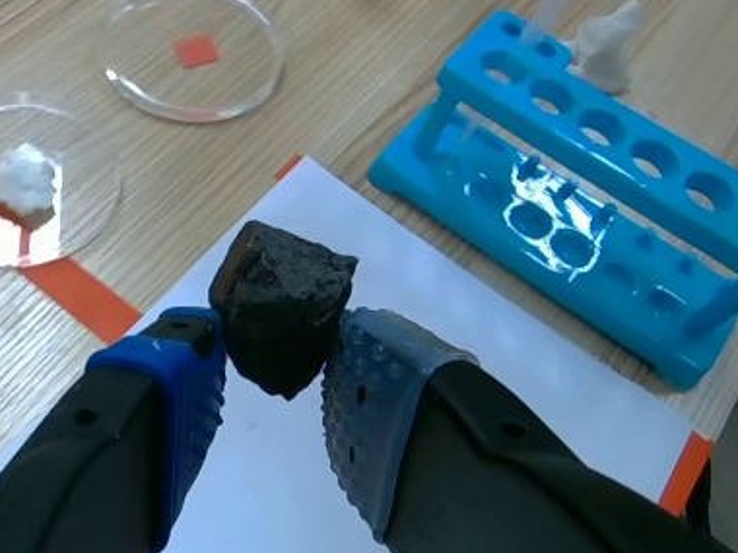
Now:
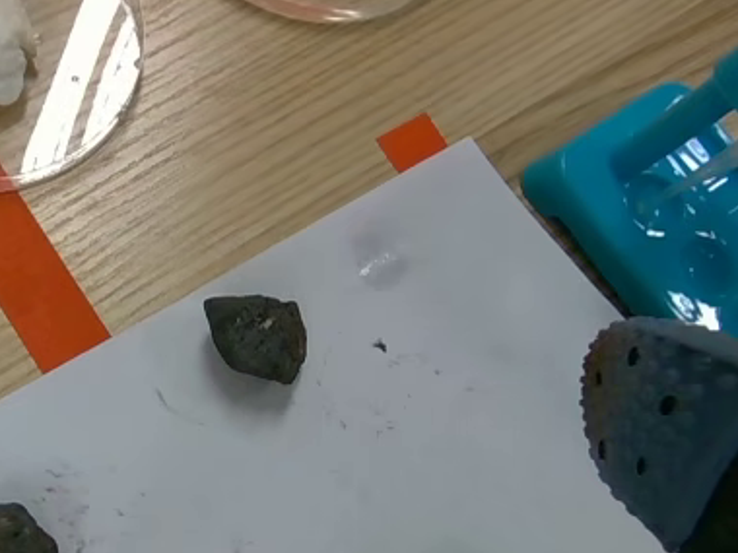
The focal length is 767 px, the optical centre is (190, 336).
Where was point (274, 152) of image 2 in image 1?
[215, 198]
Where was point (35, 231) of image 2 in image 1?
[87, 276]
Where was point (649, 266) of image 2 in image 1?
[458, 204]
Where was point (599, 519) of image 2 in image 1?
[478, 352]
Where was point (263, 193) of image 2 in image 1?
[216, 222]
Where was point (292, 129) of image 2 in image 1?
[221, 182]
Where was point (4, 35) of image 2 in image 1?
[38, 167]
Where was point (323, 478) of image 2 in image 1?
hidden
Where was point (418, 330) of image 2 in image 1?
hidden
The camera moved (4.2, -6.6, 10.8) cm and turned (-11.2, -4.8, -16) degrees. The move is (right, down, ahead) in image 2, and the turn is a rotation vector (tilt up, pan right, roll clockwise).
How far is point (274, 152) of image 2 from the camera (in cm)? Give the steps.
Match in image 1: (215, 198)
Lens distortion: small
With the camera's turn undone = (215, 198) rotated by (11.2, 4.8, 16) degrees = (344, 58)
Parallax in y = 58 - 152 = -94 px
Pixels from centre = 58 - 336 = -278 px
Depth = (focal length * move down - pixels from centre * move ahead) / parallax = (767 * (-6.6) - (-278) * 10.8) / (-94) = (-5062.2 - (-3002.4)) / (-94) = -2059.8 / (-94) = 21.9 cm
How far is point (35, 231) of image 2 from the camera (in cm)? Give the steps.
Match in image 1: (87, 276)
Lens distortion: small
With the camera's turn undone = (87, 276) rotated by (11.2, 4.8, 16) degrees = (191, 105)
Parallax in x = 191 - 35 = 156 px
Pixels from centre = 191 - 190 = 1 px
Depth = (focal length * move right - pixels from centre * move ahead) / parallax = (767 * 4.2 - 1 * 10.8) / 156 = (3221.4 - 10.8) / 156 = 3210.6 / 156 = 20.6 cm
